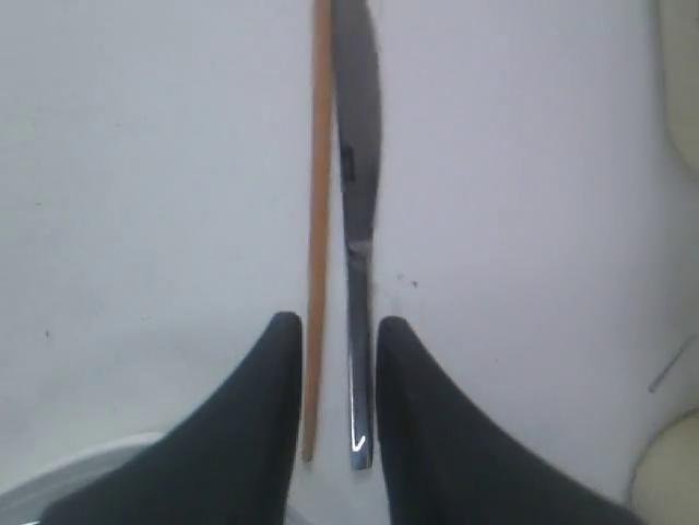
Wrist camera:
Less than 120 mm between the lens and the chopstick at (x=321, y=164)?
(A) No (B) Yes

(A)

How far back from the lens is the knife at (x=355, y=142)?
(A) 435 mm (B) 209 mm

(B)

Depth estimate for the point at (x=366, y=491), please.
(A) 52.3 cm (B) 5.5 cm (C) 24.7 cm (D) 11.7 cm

(C)

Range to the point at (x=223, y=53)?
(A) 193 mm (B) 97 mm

(A)

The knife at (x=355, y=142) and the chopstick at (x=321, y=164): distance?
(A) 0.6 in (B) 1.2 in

(A)

